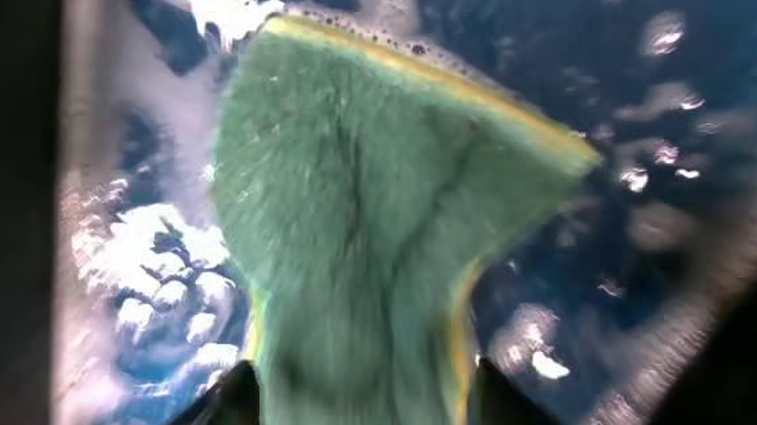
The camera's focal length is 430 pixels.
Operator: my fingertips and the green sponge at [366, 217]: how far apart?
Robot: 3.8 centimetres.
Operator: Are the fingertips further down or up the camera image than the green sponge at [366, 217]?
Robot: Down.
